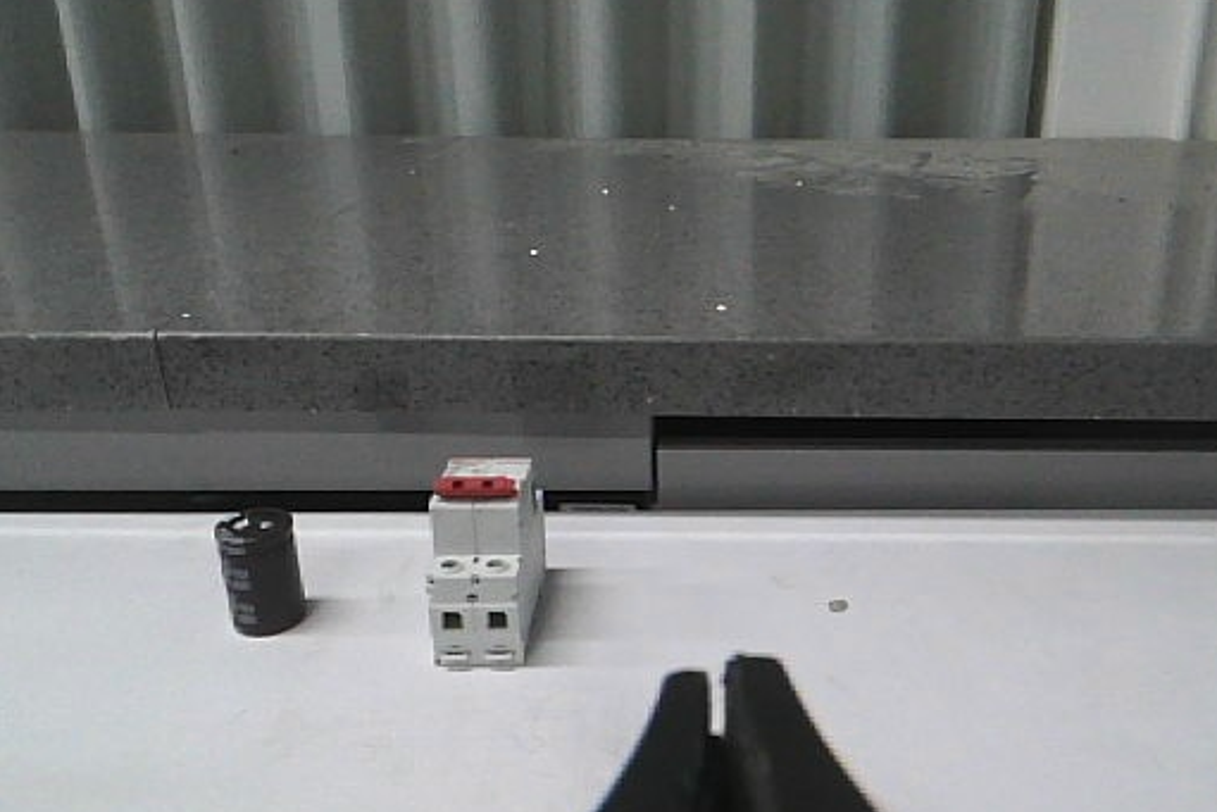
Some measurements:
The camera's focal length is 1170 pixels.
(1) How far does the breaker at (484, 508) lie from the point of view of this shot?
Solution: Roughly 0.457 meters from the viewpoint.
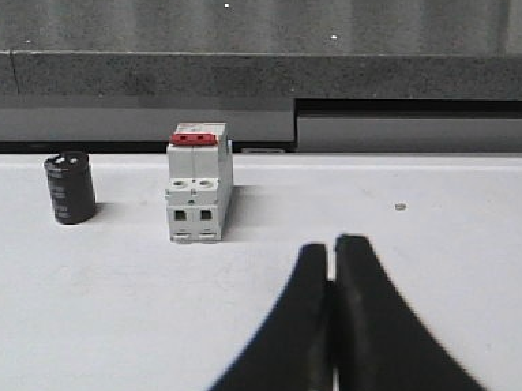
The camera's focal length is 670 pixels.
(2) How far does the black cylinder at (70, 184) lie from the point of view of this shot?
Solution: Roughly 0.479 meters from the viewpoint.
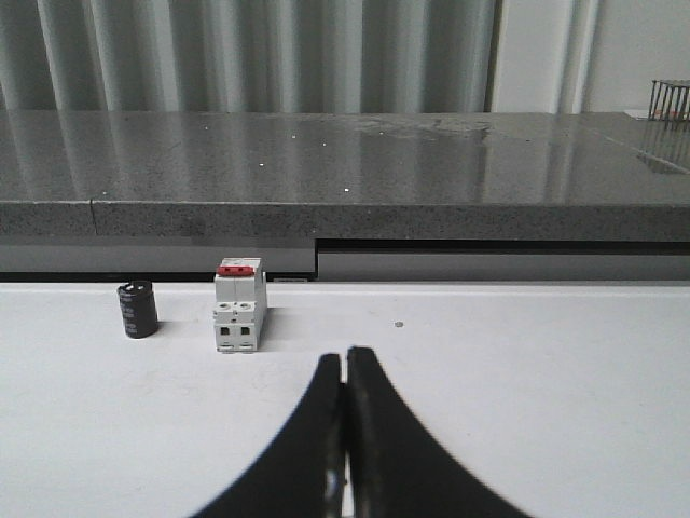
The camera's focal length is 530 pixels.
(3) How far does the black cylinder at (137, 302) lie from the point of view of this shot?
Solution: Roughly 0.476 meters from the viewpoint.
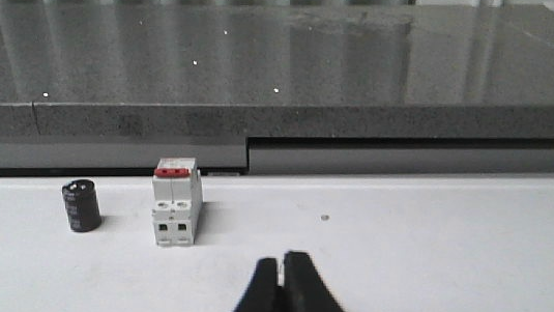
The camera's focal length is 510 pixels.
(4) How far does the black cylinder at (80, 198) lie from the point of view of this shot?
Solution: Roughly 0.488 meters from the viewpoint.
